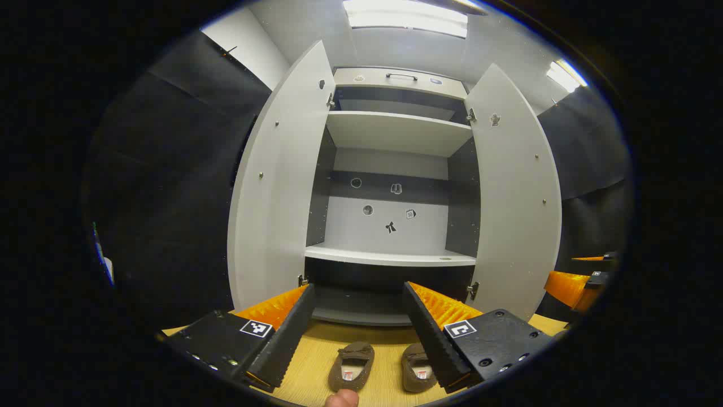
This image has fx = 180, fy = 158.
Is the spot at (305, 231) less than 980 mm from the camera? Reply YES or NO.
YES

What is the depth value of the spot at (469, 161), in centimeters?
Looks like 53.8 cm.

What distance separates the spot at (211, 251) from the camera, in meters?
That's 0.647 m.

